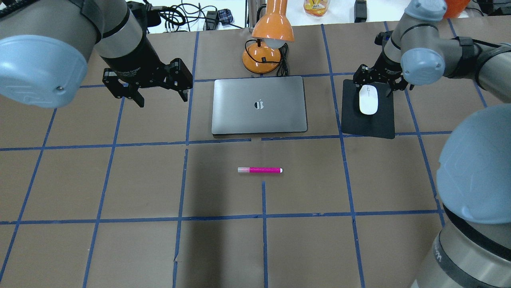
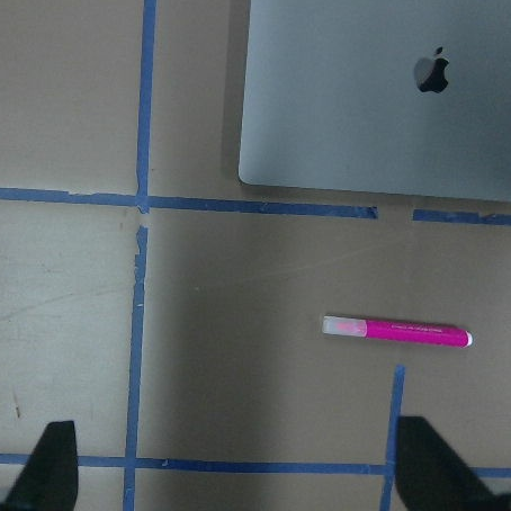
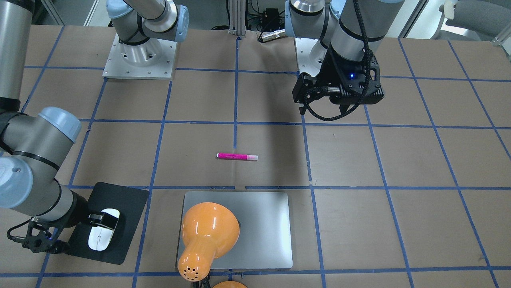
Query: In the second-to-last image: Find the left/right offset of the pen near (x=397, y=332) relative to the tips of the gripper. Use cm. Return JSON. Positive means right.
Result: {"right_cm": 16.8}
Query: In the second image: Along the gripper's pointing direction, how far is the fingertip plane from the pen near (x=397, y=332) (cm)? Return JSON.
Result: {"answer_cm": 30.1}
